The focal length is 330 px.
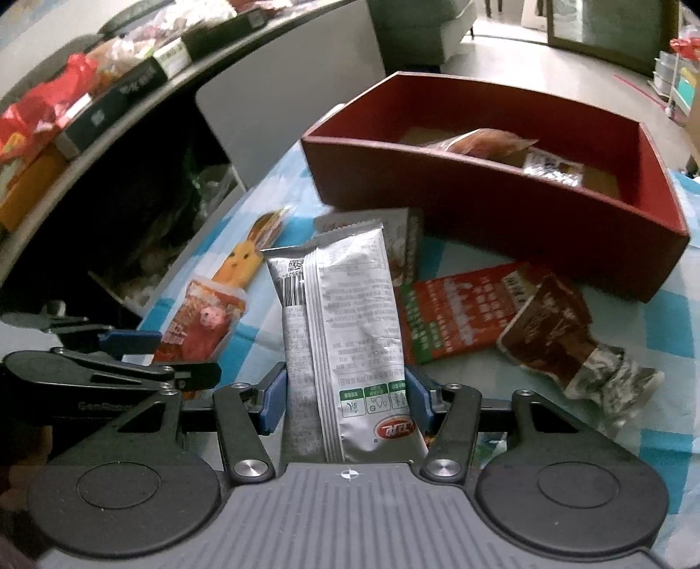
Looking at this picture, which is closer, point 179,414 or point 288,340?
point 179,414

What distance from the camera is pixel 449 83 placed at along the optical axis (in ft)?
0.93

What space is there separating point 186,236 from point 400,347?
440 millimetres

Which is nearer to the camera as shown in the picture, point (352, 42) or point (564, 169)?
point (564, 169)

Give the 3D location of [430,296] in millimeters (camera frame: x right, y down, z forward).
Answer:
(51, 0, 203)

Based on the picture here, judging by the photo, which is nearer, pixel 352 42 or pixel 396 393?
pixel 396 393

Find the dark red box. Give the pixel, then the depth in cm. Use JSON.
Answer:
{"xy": [516, 206], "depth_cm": 17.7}

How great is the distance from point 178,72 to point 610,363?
634 mm

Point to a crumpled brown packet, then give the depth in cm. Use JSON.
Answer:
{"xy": [565, 337], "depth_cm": 16.0}

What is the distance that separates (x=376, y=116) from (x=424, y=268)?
0.587 feet

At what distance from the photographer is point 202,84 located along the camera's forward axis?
34.9 centimetres

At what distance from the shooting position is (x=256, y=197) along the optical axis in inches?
12.90

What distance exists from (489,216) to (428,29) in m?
0.85

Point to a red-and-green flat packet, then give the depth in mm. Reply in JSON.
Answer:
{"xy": [455, 311], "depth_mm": 192}

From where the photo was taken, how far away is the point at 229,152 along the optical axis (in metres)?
0.44

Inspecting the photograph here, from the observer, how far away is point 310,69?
1.696 feet

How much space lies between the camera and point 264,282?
0.845ft

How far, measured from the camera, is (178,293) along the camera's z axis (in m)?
0.28

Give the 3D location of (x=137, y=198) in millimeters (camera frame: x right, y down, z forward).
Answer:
(-315, -147, 393)

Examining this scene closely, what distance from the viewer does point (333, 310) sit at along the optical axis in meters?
0.14

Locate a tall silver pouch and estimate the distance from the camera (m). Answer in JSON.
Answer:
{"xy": [339, 333], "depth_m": 0.135}
